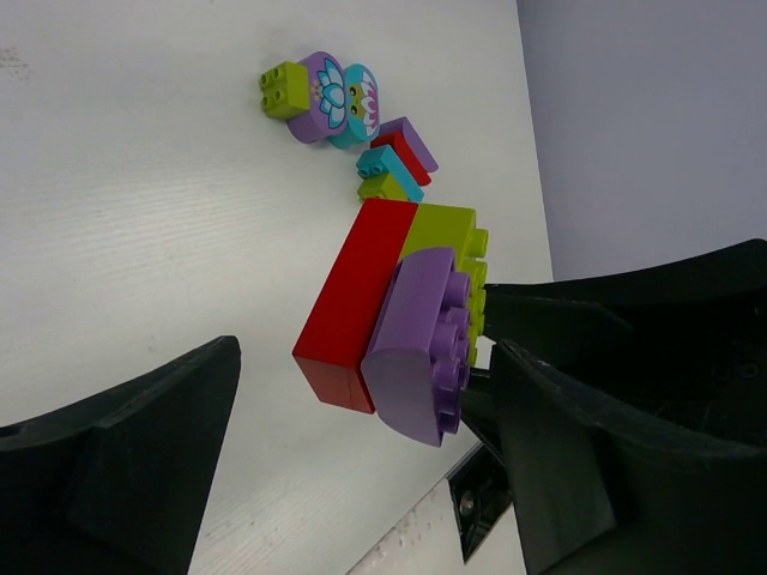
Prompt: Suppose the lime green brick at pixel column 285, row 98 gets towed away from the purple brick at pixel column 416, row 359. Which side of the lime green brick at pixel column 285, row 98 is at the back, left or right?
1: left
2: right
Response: 2

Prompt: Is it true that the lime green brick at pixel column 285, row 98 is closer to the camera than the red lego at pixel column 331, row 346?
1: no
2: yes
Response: 1

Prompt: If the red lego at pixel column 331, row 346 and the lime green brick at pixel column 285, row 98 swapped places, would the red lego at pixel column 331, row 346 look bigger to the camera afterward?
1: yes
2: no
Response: 2

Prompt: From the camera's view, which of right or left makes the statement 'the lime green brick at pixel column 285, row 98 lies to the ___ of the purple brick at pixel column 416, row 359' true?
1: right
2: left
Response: 2

